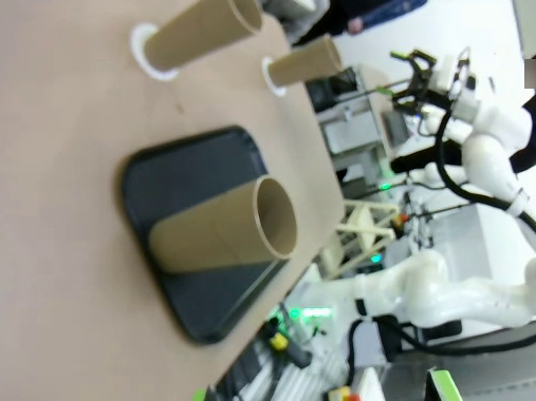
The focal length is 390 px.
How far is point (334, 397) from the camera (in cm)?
106.2
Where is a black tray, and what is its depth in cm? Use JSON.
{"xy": [171, 176], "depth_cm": 48.1}
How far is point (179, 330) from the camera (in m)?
0.45
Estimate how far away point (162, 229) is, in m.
0.42
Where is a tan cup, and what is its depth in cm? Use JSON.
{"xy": [242, 227], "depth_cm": 35.5}
